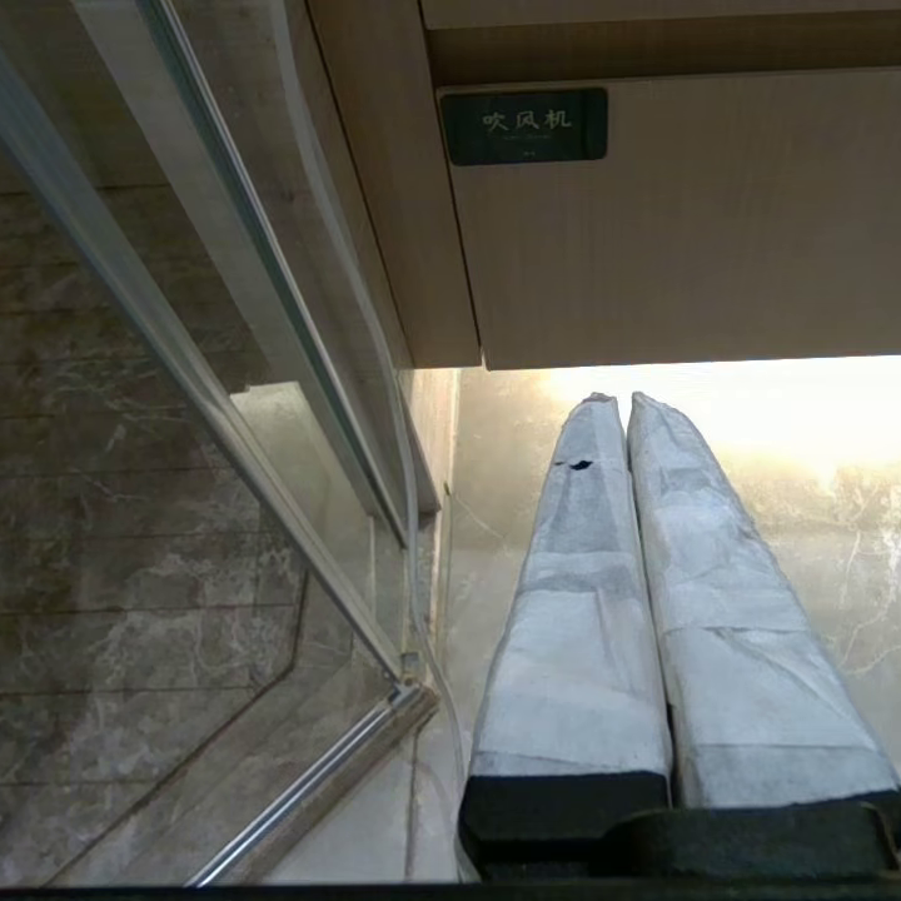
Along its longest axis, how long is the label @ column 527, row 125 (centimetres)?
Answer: 9.4 cm
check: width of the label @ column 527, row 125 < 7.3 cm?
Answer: Yes
